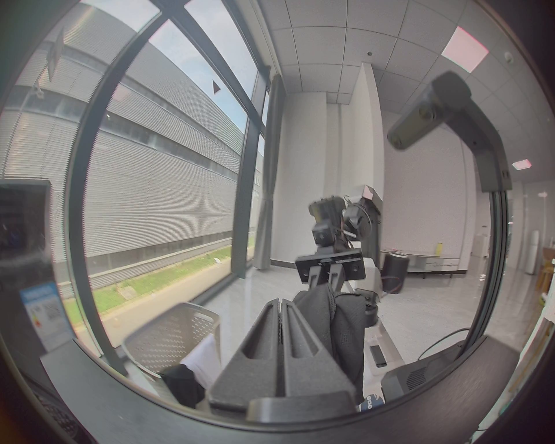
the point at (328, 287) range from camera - 15.5 centimetres
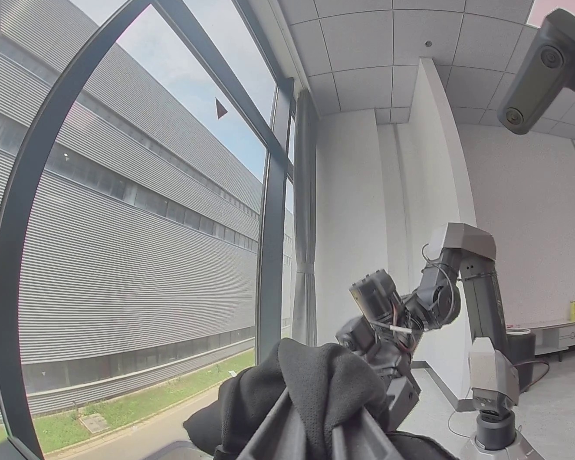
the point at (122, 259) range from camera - 67.9 centimetres
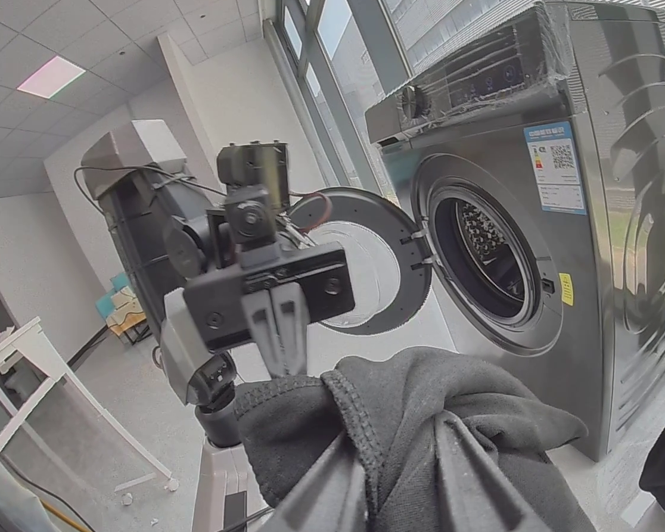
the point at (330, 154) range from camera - 419.6 centimetres
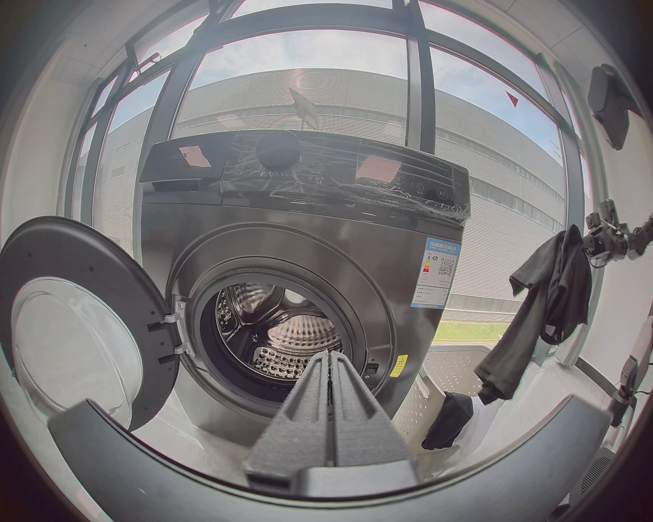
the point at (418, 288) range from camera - 24.9 centimetres
